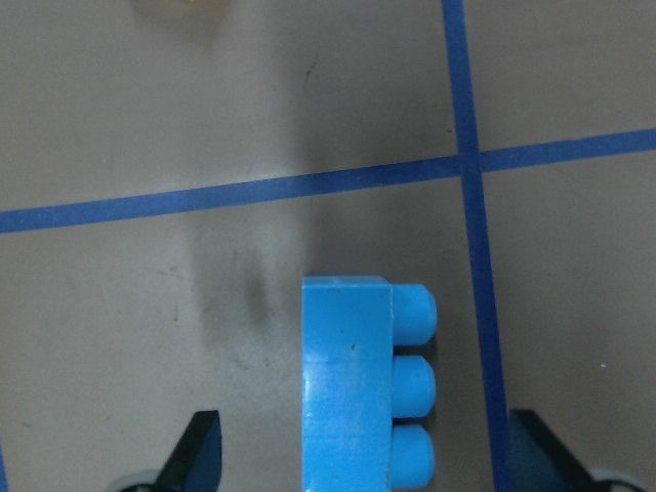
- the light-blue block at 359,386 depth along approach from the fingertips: 1.4 in
